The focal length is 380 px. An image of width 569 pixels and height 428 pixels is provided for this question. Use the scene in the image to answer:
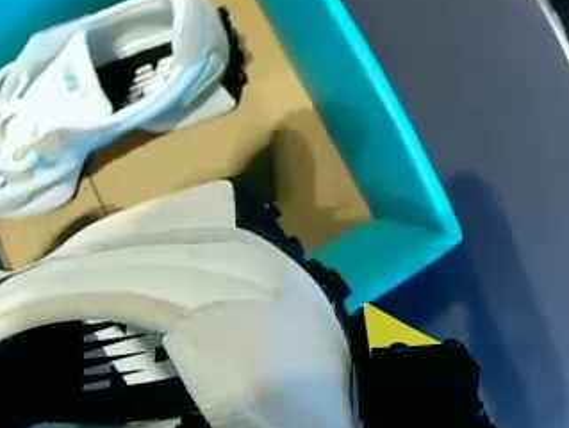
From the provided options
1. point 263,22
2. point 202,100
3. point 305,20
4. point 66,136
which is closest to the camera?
point 66,136

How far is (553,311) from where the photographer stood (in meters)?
0.351

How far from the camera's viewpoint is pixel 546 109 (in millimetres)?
332

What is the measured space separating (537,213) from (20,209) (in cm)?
50.8

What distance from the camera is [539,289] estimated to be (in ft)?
1.139

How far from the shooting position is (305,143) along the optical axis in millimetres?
315

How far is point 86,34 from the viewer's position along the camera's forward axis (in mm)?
214

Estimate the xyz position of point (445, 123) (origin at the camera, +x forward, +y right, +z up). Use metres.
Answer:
(0.326, 0.152, 0.084)

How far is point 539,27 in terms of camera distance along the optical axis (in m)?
0.326

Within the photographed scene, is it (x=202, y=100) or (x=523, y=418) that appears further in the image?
(x=523, y=418)

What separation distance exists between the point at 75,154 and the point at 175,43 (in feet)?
0.343

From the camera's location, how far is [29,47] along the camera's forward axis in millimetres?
183

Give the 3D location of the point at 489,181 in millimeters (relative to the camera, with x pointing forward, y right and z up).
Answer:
(333, 203, 29)

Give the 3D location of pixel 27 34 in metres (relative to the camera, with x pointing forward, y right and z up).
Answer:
(0.242, -0.230, 0.142)

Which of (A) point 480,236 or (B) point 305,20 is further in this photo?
(A) point 480,236

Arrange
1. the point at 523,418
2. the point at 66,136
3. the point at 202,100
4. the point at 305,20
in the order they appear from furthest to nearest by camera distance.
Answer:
the point at 523,418, the point at 202,100, the point at 305,20, the point at 66,136

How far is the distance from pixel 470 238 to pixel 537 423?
31.1cm

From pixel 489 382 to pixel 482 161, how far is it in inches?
9.95

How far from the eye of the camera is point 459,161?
330 mm

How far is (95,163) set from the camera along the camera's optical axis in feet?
1.004

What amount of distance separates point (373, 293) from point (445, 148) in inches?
7.97

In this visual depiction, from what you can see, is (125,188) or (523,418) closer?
(125,188)

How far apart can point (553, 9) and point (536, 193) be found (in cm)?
115.3
